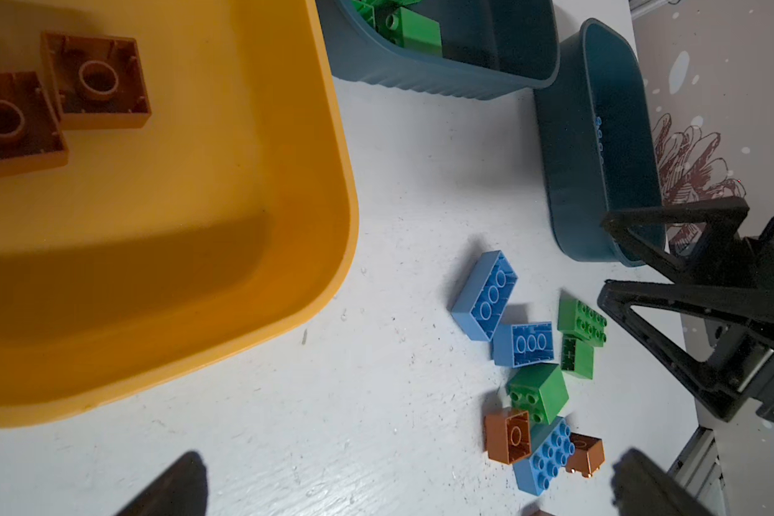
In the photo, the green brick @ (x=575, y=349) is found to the right of the gripper.
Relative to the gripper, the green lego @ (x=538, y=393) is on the right.
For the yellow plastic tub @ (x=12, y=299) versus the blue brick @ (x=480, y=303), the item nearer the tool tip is the yellow plastic tub.
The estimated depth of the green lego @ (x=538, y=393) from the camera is 346 millimeters.
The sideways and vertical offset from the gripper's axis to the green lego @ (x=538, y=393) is 109 millimeters to the right and 180 millimeters down.
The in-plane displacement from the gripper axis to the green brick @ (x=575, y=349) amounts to 175 millimeters to the right and 208 millimeters down.
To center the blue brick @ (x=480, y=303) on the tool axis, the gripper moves 58 millimeters to the right and 105 millimeters down.
